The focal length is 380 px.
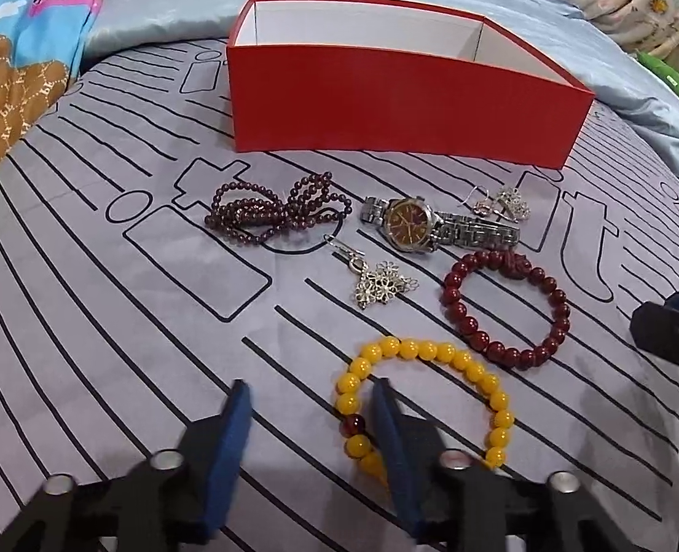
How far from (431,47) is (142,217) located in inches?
12.39

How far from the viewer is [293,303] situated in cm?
14.8

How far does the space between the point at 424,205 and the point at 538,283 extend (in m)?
0.069

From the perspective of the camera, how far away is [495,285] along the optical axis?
0.165 m

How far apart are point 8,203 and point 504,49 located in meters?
0.408

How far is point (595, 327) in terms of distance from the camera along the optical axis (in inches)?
6.12

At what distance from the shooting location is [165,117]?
0.755ft

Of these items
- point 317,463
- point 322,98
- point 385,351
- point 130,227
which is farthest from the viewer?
point 322,98

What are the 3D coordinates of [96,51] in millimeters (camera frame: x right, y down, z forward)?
(-268, -261, 309)

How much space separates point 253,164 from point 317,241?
6.7 centimetres

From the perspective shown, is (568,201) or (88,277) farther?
(568,201)

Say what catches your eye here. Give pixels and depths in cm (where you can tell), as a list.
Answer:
- purple bead strand (278, 208)
- dark red bead bracelet (506, 309)
- silver watch (438, 226): 16.4 cm
- yellow bead bracelet (432, 401)
- red box (401, 100): 18.9 cm
- striped grey bedsheet (75, 321): 12.9 cm

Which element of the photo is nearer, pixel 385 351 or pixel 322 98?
pixel 385 351

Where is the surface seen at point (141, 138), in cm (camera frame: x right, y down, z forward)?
(-12.8, -9.2, 21.2)

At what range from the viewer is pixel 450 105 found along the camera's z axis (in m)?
0.192

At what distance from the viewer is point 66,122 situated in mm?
224

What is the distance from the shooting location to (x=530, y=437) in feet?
0.399

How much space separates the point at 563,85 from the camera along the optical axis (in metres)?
0.179
